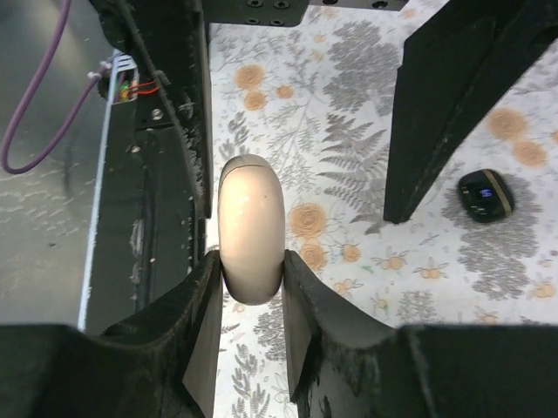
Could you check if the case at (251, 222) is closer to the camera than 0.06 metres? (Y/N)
N.
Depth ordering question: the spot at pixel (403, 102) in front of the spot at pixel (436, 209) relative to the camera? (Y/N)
Y.
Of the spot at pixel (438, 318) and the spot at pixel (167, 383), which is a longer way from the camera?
The spot at pixel (438, 318).
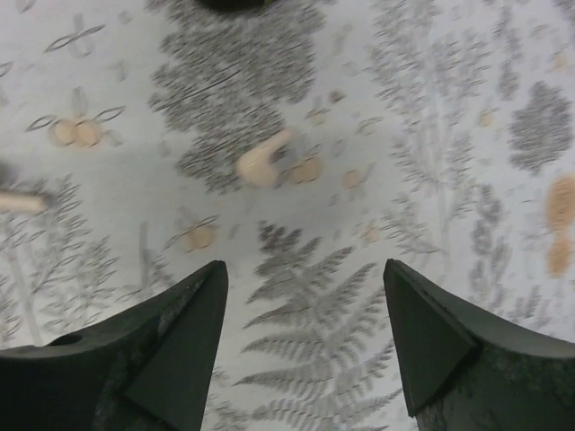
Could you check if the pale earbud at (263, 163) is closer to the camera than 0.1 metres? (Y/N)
N.
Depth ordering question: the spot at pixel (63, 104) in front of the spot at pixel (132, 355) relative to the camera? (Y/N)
N.
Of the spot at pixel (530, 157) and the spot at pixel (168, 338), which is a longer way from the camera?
The spot at pixel (530, 157).
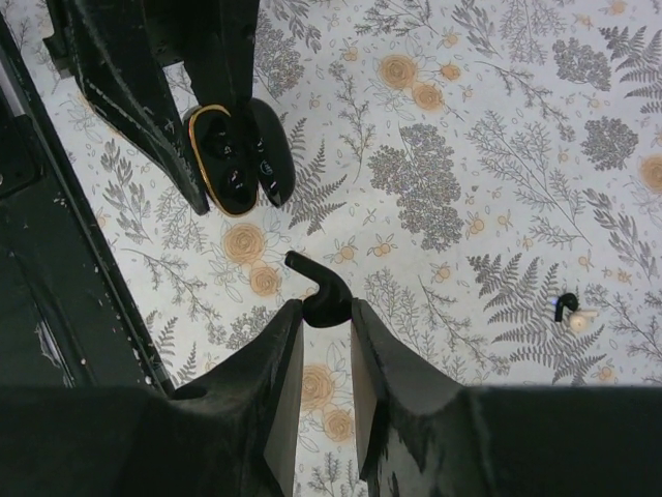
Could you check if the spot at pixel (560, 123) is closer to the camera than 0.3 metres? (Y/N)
N.
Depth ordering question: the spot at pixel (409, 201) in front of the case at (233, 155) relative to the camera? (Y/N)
N.
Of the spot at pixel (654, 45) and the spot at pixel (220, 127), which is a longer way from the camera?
The spot at pixel (654, 45).
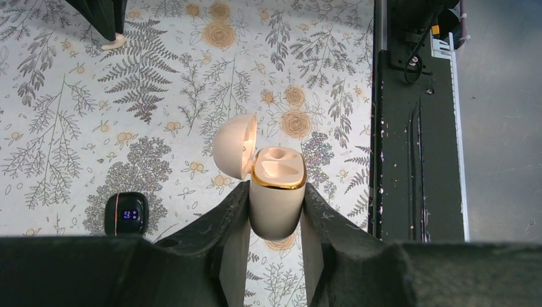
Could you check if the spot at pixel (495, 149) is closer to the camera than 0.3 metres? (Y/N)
N.
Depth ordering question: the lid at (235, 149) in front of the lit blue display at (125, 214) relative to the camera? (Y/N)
Y.
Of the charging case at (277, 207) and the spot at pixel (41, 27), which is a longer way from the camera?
The spot at pixel (41, 27).
